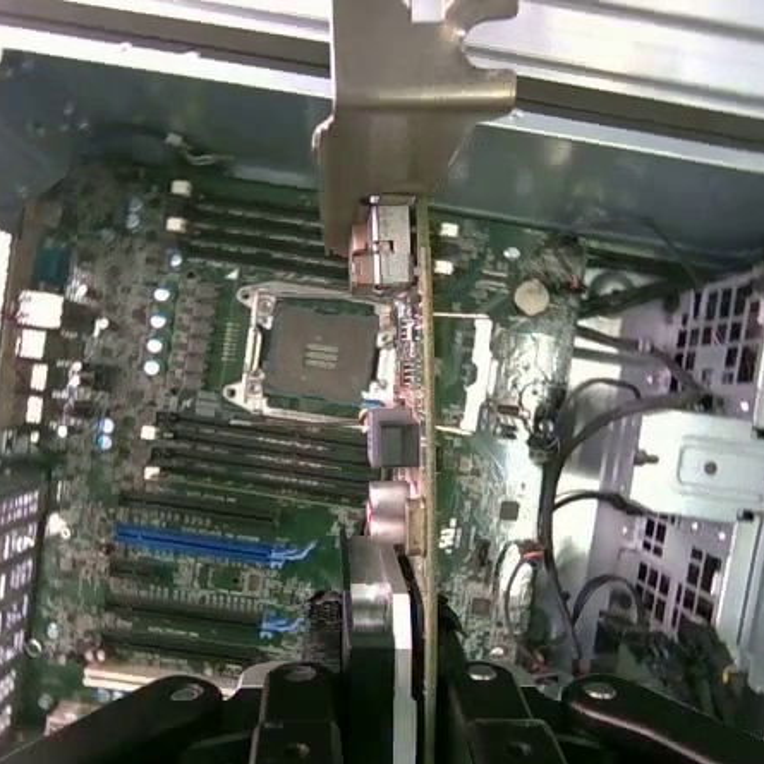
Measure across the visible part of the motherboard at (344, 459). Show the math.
Actual size ≈ 29.0 cm
Endpoints: (27, 434), (540, 476)
Size in the image = sqrt((540 - 27)^2 + (476 - 434)^2) = 515 px
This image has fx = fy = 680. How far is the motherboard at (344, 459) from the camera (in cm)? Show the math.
Depth = focal length * actual size / size in the image = 680 * 29.0 / 515 = 38.3 cm
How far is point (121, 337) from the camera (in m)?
0.381
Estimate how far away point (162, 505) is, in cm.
38.2
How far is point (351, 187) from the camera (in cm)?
11.8
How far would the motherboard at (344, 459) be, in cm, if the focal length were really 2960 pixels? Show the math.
Depth = focal length * actual size / size in the image = 2960 * 29.0 / 515 = 166.7 cm
